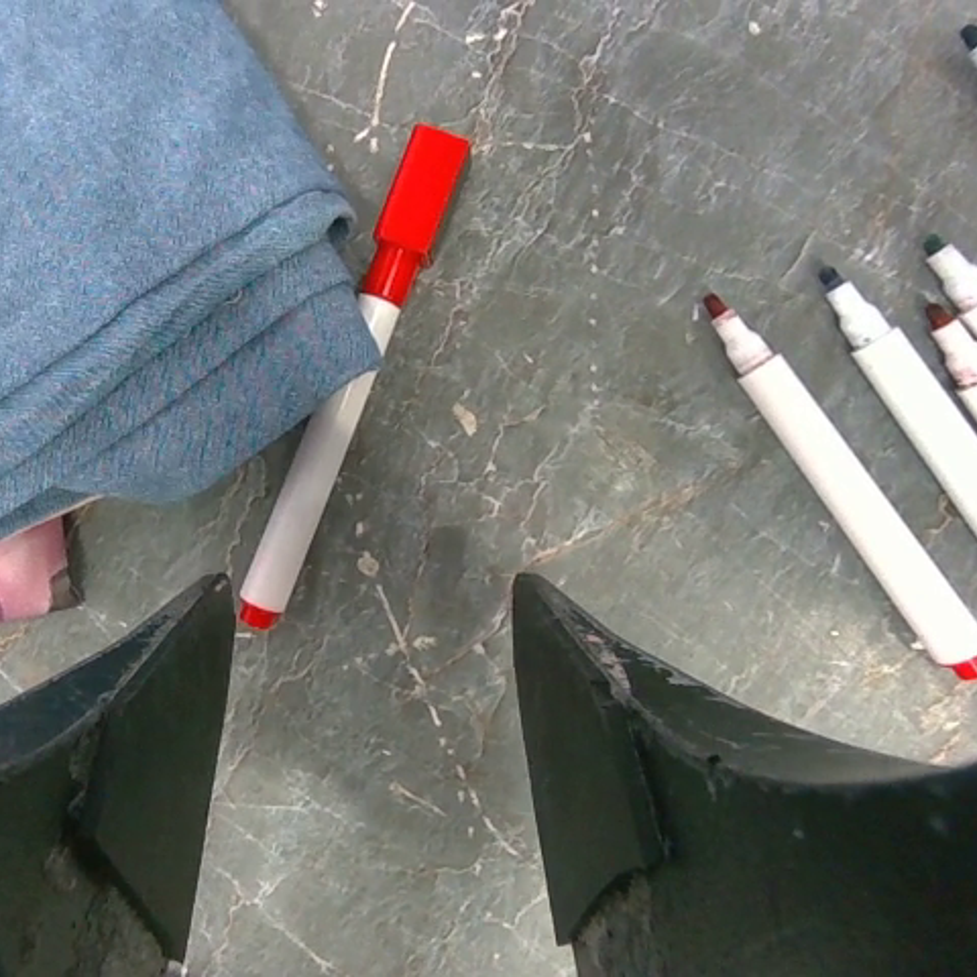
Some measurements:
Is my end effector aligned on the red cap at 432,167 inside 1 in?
No.

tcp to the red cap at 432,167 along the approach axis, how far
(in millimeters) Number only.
63

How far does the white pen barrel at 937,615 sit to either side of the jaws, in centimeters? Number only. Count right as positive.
+10.6

